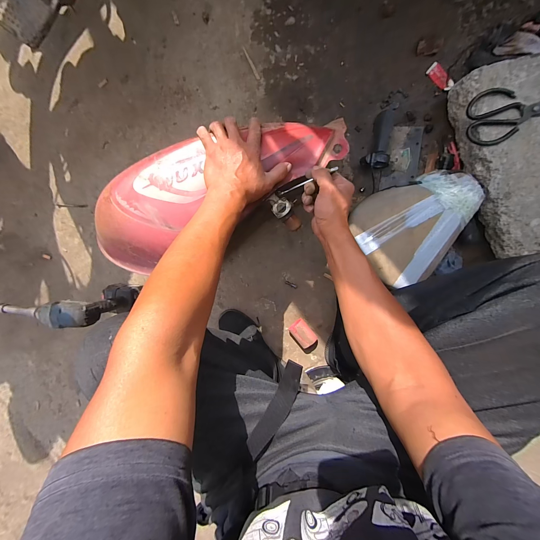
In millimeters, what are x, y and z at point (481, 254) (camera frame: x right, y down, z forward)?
(498, -38, 590)

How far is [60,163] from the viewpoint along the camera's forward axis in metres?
0.72

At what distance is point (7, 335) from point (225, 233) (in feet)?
3.05

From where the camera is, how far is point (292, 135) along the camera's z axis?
0.45 meters

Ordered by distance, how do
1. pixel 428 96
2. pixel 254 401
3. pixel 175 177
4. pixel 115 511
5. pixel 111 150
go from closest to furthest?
pixel 115 511
pixel 254 401
pixel 175 177
pixel 428 96
pixel 111 150

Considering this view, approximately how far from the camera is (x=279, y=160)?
438 millimetres

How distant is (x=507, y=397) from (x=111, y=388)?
16.10 inches

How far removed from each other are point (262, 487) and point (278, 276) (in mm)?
449

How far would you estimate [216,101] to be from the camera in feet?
2.17

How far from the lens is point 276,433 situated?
1.189 feet

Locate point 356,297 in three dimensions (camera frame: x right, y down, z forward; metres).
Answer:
(0.130, 0.041, 0.379)

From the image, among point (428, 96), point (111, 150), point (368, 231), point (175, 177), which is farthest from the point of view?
point (111, 150)

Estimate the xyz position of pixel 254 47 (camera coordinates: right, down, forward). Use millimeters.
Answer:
(-38, -561, 633)

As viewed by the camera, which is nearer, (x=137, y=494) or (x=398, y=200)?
(x=137, y=494)

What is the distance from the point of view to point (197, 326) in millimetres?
263

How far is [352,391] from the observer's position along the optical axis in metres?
0.42

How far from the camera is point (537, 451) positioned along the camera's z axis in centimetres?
62.7

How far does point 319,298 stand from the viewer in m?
0.68

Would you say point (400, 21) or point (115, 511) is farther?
point (400, 21)

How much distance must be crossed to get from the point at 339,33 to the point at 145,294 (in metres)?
0.75

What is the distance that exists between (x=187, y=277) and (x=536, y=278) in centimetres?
38.1

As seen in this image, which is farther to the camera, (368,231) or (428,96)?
(428,96)

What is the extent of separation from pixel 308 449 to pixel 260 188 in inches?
15.28
